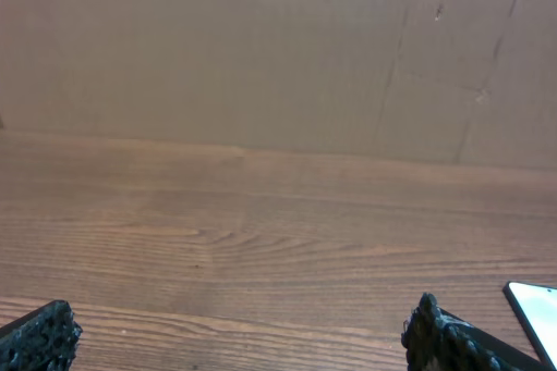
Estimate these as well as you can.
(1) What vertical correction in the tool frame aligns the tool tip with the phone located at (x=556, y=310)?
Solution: down: 15.6 centimeters
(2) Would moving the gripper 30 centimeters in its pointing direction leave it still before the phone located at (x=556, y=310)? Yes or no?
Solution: no
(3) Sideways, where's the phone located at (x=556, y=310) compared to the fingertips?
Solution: right: 27.5 centimeters
